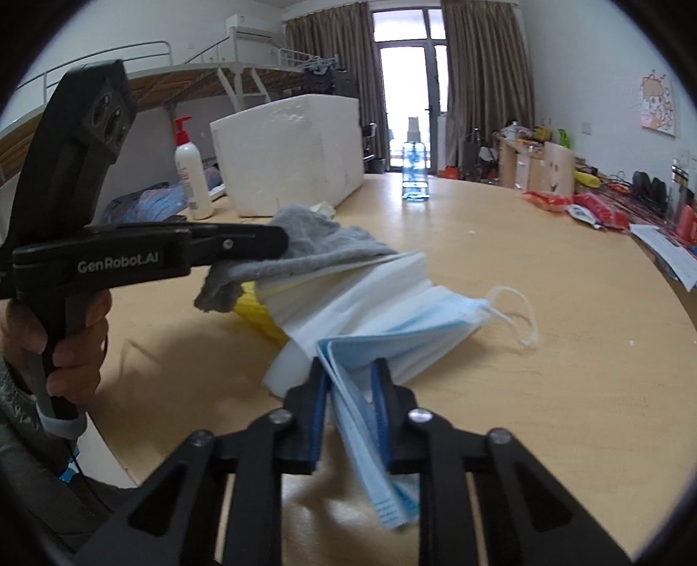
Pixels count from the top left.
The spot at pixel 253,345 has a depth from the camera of 0.167 m.
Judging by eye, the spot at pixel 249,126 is 0.271 m from the camera.
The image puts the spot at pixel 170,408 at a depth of 0.127 m.
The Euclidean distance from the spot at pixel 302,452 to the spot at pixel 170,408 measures 0.118 m.
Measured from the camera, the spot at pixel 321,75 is 2.117 m away.
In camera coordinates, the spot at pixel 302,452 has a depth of 0.065 m.
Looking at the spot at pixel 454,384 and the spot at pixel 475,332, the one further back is the spot at pixel 475,332.
